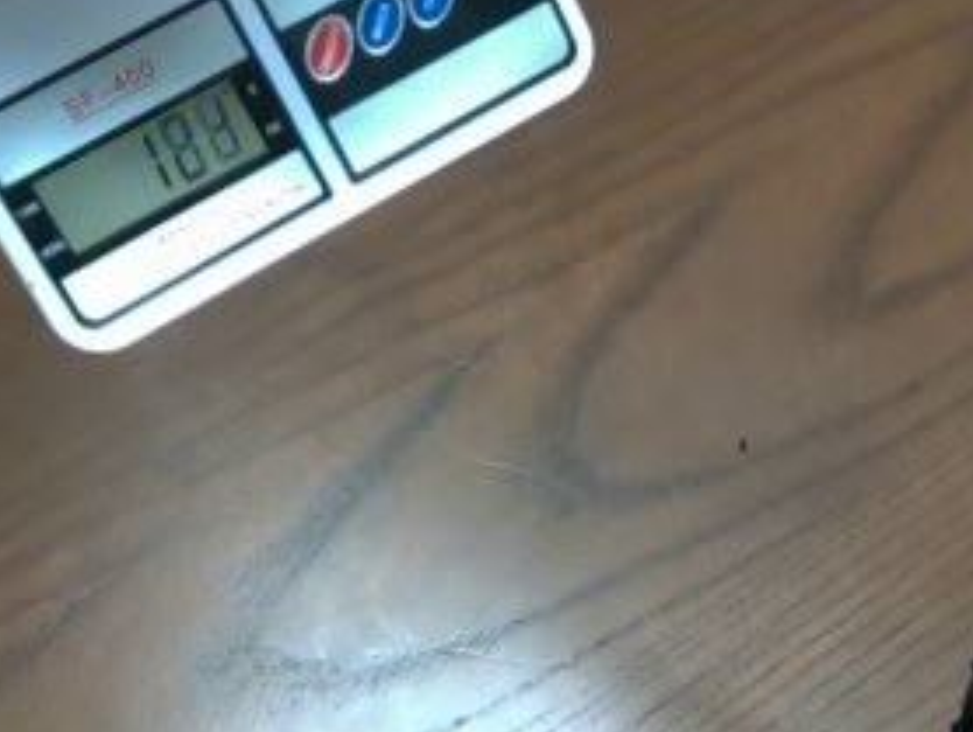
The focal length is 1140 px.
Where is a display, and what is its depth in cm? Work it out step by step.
Pixel: (176, 155)
Endpoints: (53, 219), (248, 117)
Apparent span = sqrt((248 - 53)^2 + (219 - 117)^2) = 220 px
True span: about 5.2 cm
Depth = focal length * true span / apparent span = 1140 * 5.2 / 220 = 26.9 cm
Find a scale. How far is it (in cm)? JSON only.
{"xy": [190, 89], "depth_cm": 26.7}
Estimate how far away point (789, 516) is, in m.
0.322
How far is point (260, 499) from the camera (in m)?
0.293
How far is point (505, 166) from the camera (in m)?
0.304
